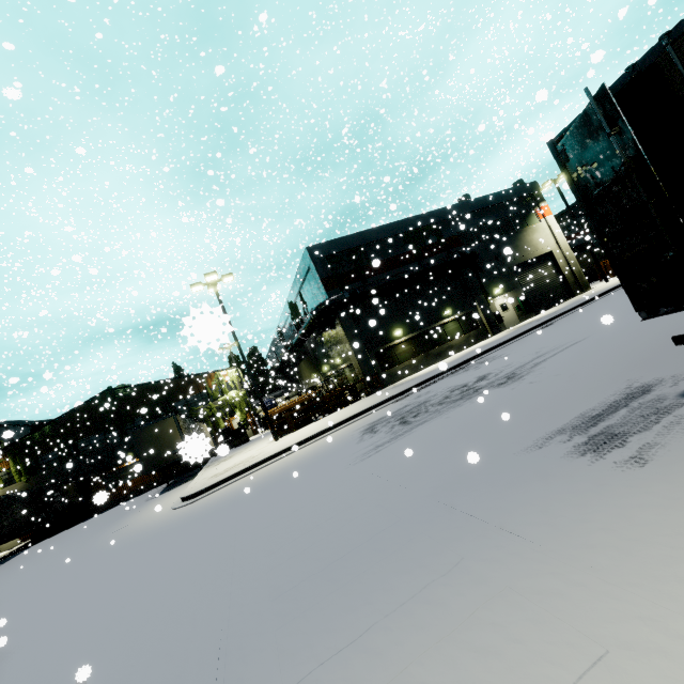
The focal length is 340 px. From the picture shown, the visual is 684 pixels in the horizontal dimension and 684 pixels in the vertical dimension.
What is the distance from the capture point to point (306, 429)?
18406mm

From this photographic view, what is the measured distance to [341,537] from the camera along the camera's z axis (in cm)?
489

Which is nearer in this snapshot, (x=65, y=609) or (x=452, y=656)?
(x=452, y=656)

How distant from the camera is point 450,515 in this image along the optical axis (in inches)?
165

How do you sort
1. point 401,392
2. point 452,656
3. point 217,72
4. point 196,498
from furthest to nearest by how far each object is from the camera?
point 401,392 → point 196,498 → point 217,72 → point 452,656

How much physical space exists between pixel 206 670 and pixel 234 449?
80.4 feet

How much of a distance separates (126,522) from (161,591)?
12.4 m

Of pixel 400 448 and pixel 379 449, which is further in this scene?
pixel 379 449

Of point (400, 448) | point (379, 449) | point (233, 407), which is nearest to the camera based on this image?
point (400, 448)

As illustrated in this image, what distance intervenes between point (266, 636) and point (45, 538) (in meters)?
36.5

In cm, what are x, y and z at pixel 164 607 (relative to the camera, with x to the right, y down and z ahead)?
(-268, 400, 514)

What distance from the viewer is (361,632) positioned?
297 centimetres

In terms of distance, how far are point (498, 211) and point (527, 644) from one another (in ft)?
107

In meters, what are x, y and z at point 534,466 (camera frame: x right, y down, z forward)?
(2.53, 1.63, 4.48)

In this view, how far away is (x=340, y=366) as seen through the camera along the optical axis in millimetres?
27047

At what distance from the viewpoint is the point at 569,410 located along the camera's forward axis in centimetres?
583

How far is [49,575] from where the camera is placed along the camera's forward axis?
11.2 m

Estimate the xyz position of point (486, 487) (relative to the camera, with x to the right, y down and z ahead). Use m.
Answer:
(1.89, 1.90, 4.45)

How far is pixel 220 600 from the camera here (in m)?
4.63

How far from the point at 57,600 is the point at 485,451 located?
33.8 feet

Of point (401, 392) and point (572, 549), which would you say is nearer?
point (572, 549)

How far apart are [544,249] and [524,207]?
4134 mm

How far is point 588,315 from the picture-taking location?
53.2 ft
